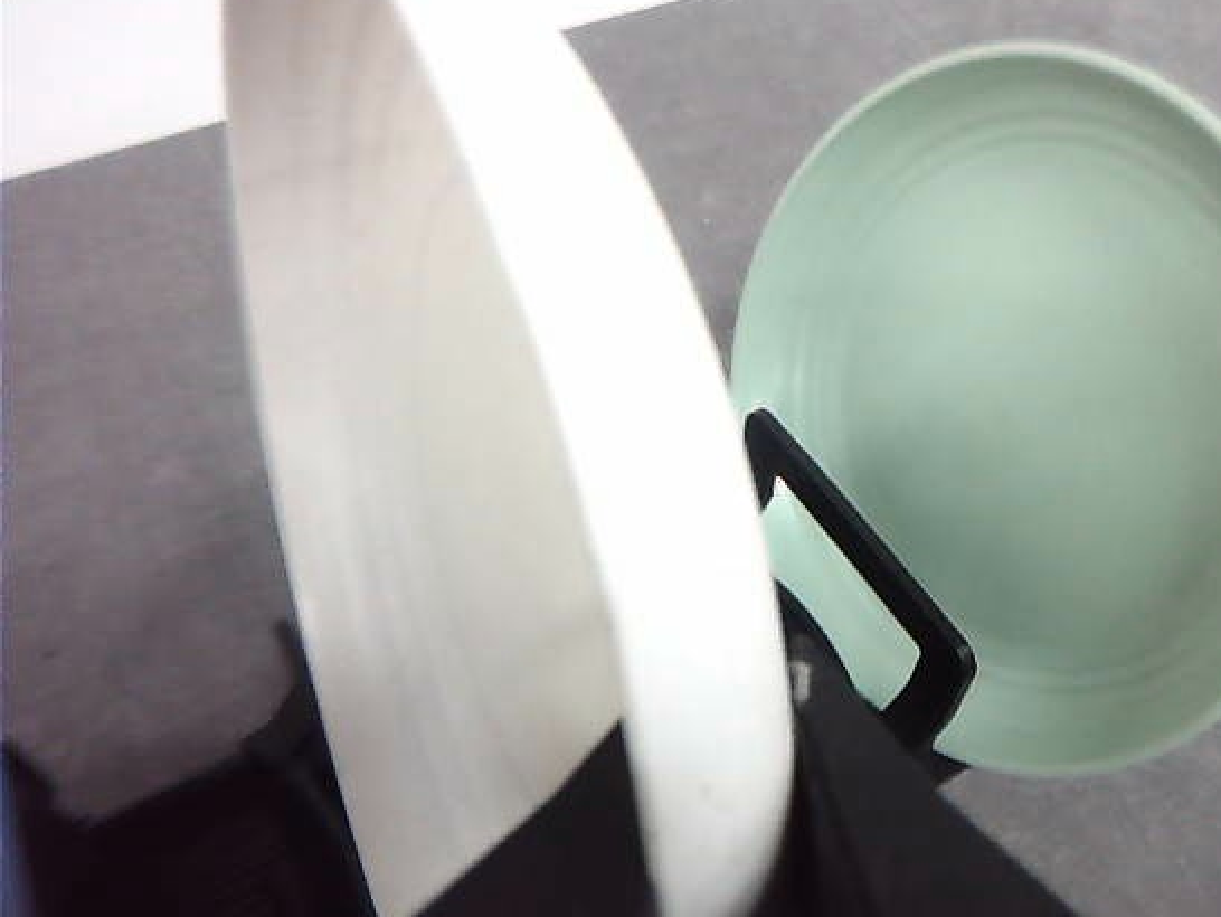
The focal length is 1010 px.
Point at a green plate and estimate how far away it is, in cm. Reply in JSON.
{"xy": [1052, 392], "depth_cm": 29.6}
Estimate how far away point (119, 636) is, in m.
0.345
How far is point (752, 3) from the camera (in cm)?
65.5
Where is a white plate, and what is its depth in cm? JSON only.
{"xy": [450, 504], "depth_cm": 20.0}
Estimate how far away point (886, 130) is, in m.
0.314
